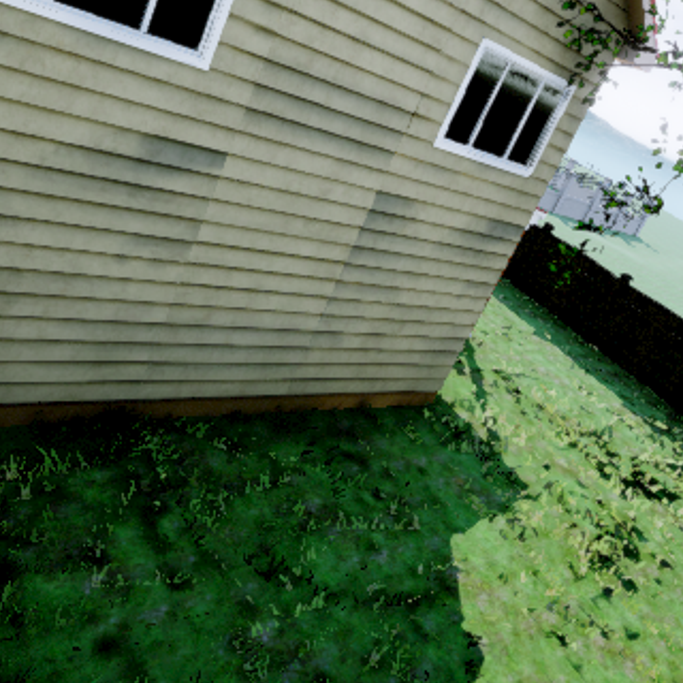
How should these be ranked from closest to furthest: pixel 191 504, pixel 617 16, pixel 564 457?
pixel 191 504, pixel 617 16, pixel 564 457

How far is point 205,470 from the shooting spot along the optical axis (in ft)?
26.1

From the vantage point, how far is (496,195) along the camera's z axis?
29.8 feet

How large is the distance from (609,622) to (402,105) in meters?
6.56

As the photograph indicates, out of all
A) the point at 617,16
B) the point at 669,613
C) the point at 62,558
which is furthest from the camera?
the point at 669,613

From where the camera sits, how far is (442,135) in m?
7.97

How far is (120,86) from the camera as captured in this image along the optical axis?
5819 mm

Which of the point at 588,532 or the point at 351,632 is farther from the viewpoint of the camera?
the point at 588,532

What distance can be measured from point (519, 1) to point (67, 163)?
5204 millimetres

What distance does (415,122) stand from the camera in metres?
7.64

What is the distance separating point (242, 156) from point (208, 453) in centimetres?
342

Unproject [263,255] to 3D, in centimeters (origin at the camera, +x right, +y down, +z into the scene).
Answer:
(-84, -100, 770)

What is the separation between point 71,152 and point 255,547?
4150mm

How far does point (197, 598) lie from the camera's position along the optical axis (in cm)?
653

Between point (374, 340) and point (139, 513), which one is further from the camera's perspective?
point (374, 340)

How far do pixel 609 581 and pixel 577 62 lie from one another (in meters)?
6.73

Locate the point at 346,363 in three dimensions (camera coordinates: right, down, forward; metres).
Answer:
(0.11, 0.26, 9.56)

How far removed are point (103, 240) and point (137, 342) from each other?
134 centimetres

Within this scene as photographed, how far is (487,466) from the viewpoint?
10.2m

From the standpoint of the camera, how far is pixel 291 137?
6945mm

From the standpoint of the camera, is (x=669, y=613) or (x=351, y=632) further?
(x=669, y=613)

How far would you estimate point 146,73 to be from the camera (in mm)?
5846

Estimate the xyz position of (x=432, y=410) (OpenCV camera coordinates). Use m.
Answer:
(1.50, 1.06, 11.11)
